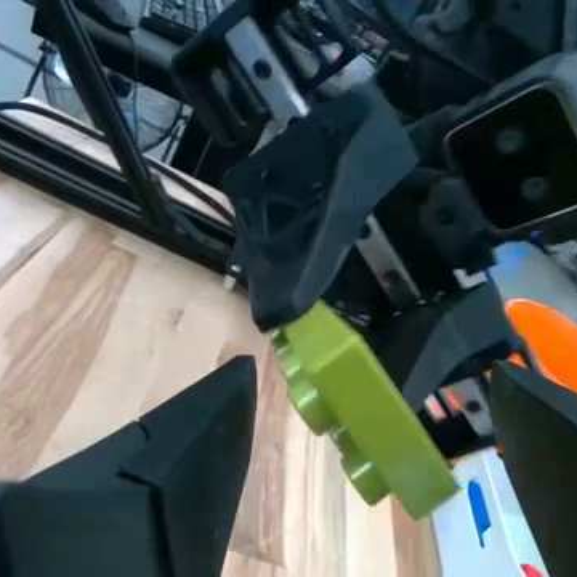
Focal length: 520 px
The distance from the fingertips to the lime-green studded brick at (351, 407) is 0.023 meters.
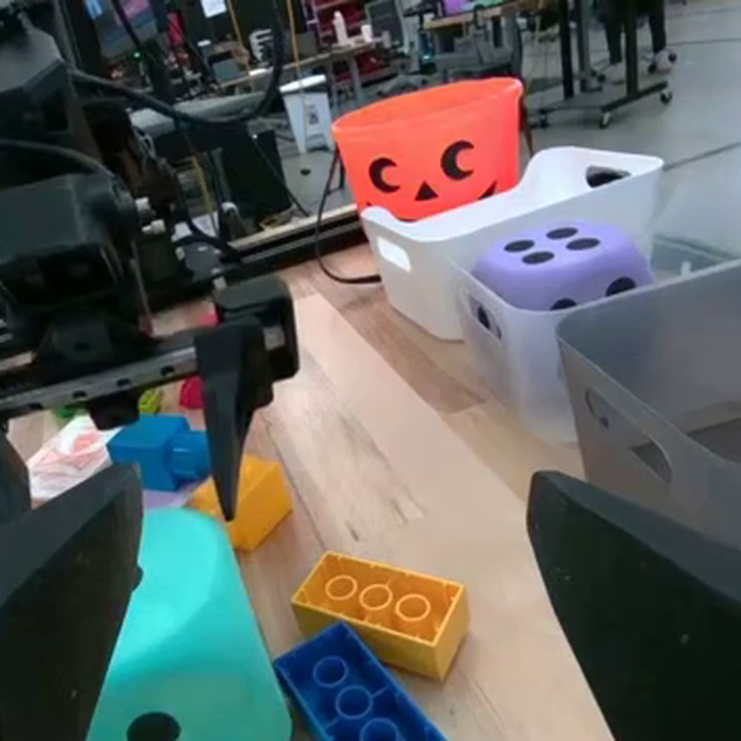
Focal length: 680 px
The distance from the fingertips to the yellow brick at (401, 606) is 0.176 meters.
